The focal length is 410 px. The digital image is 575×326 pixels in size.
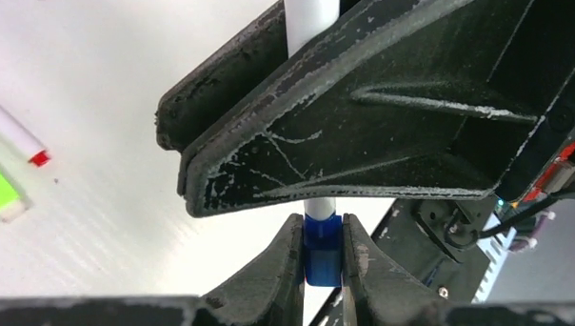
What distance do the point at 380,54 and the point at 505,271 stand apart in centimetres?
37.0

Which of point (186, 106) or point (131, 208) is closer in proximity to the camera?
point (186, 106)

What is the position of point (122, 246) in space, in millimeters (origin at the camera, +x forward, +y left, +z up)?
(236, 90, -46)

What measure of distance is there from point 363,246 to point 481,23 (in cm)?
6.0

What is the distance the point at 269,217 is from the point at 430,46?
0.208 metres

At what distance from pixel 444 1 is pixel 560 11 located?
3.7 cm

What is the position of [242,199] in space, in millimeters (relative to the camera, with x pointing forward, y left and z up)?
(85, 9, -8)

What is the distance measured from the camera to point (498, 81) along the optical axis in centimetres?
9.8

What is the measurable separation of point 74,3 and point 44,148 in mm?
85

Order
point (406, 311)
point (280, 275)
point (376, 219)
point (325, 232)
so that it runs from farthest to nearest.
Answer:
point (376, 219) → point (325, 232) → point (280, 275) → point (406, 311)

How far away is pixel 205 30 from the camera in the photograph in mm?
278

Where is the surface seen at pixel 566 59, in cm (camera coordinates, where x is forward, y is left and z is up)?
(8.5, -6.2, 2.3)

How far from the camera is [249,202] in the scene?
3.42 inches

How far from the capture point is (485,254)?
0.359 m

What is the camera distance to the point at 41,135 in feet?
0.750

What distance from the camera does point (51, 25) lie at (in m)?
0.239

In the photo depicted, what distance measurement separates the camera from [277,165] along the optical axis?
8.4 cm

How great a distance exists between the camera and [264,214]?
0.275 m

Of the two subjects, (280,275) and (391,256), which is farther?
(391,256)

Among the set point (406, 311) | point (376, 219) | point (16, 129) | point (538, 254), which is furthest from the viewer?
point (538, 254)

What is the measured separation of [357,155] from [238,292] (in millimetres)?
40

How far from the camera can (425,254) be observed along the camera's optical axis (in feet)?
1.077

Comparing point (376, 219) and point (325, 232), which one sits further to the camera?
point (376, 219)
